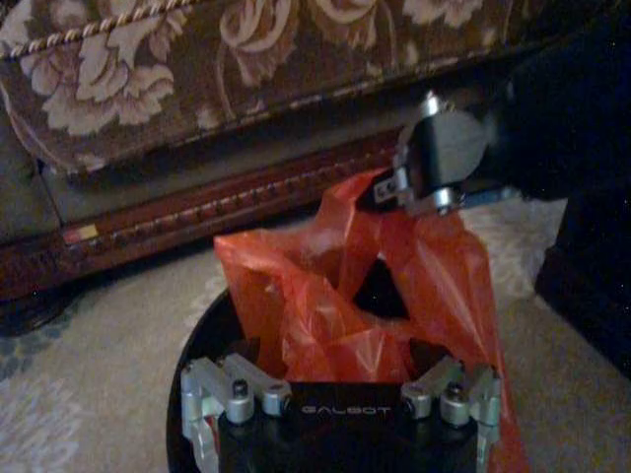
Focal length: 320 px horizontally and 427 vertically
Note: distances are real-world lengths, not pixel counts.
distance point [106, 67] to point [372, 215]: 467 millimetres.
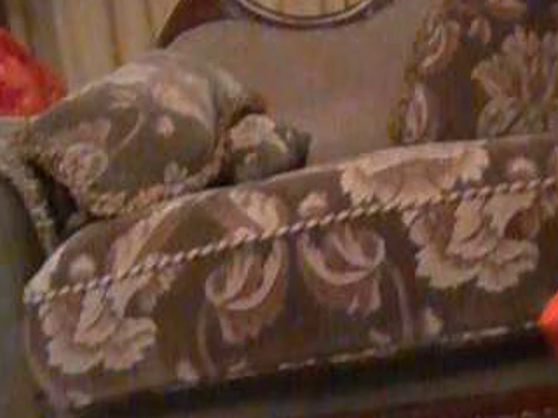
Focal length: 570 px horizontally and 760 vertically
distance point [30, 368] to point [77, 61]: 1750 millimetres.
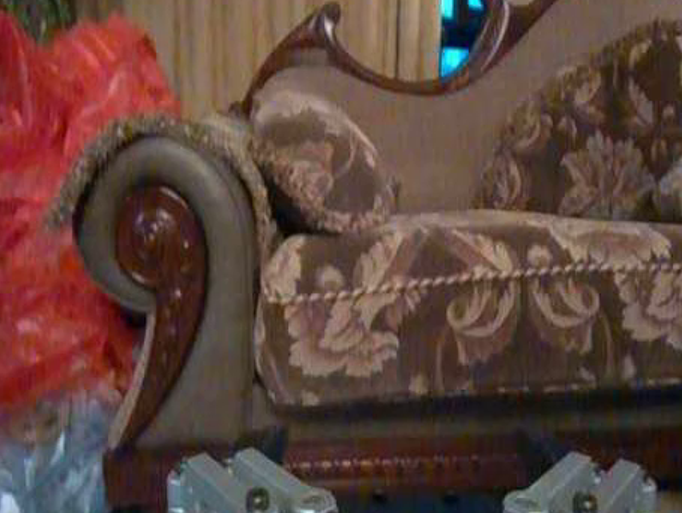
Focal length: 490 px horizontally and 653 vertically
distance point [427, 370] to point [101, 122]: 851 millimetres.
